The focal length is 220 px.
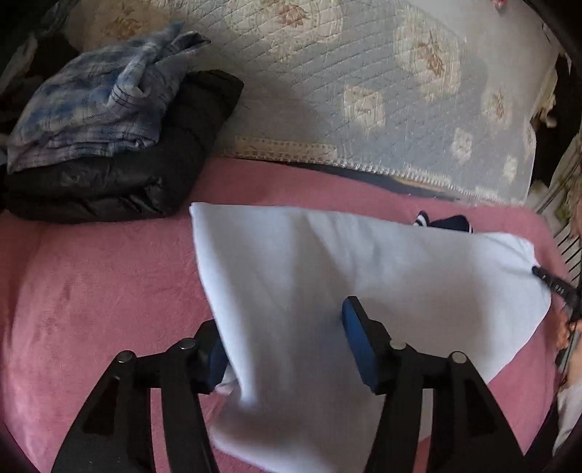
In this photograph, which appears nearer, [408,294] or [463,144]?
[408,294]

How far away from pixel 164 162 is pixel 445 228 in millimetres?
373

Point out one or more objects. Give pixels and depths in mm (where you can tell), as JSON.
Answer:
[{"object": "blue-and-white garment", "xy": [98, 106]}, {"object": "black puffy jacket", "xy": [127, 175], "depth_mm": 128}, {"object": "quilted floral cover", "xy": [364, 91], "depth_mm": 302}, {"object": "large white garment", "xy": [364, 262], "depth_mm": 152}, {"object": "pink blanket", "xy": [91, 291]}]

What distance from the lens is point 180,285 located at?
13.7cm

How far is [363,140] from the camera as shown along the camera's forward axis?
33.1 centimetres

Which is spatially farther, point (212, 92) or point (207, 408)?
point (212, 92)

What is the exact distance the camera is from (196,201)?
192 millimetres

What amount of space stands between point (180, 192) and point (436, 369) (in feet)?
0.637

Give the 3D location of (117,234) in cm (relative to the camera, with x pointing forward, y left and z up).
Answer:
(14.4, 14.2, 0.8)

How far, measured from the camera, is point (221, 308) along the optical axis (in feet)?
0.297

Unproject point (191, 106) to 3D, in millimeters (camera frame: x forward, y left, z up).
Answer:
(184, 102, 143)

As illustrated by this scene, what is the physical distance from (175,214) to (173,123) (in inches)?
3.38

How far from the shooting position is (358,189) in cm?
29.5

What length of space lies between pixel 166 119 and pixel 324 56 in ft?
0.901

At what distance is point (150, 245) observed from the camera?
0.148 m

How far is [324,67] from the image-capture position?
0.276 m

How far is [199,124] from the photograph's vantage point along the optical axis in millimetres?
183

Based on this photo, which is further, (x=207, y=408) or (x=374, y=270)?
(x=374, y=270)
